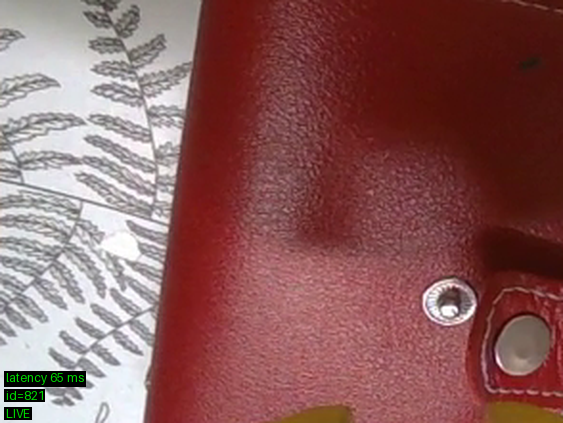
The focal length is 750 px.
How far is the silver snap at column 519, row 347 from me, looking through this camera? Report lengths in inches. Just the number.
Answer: 4.4
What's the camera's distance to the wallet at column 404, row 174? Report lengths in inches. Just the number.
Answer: 4.4
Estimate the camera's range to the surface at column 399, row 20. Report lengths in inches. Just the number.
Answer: 4.0
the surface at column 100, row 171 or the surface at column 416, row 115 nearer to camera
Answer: surface at column 416, row 115
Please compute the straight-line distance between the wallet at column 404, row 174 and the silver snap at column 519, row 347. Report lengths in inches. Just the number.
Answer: 1.2
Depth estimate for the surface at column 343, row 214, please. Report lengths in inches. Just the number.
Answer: 4.5
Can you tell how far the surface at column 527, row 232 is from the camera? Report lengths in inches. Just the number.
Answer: 4.4
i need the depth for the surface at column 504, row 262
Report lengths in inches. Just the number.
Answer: 4.5
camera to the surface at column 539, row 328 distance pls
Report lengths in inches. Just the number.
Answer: 4.4
